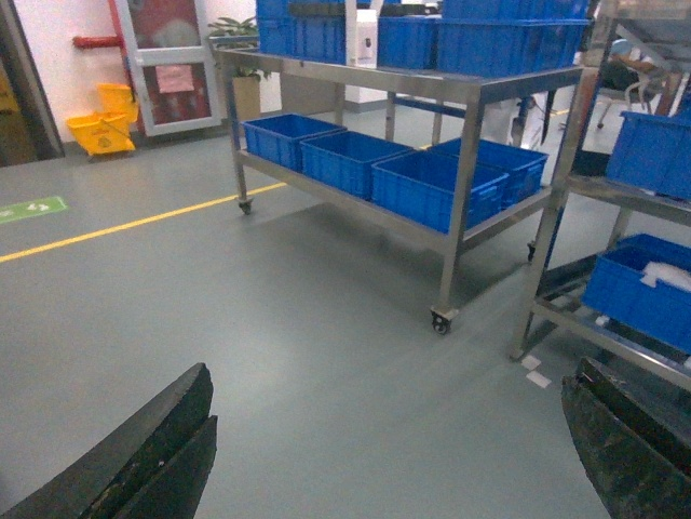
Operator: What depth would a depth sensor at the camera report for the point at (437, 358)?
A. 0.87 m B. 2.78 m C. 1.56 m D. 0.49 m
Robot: C.
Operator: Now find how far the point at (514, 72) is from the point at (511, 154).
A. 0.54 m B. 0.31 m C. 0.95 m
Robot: A.
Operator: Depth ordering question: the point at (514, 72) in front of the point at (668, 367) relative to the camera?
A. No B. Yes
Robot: A.
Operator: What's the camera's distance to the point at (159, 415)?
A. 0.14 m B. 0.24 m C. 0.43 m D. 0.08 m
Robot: D.
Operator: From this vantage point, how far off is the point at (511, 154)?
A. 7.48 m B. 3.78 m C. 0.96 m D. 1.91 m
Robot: D.
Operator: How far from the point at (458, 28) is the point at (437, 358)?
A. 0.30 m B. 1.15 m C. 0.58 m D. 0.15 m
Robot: B.
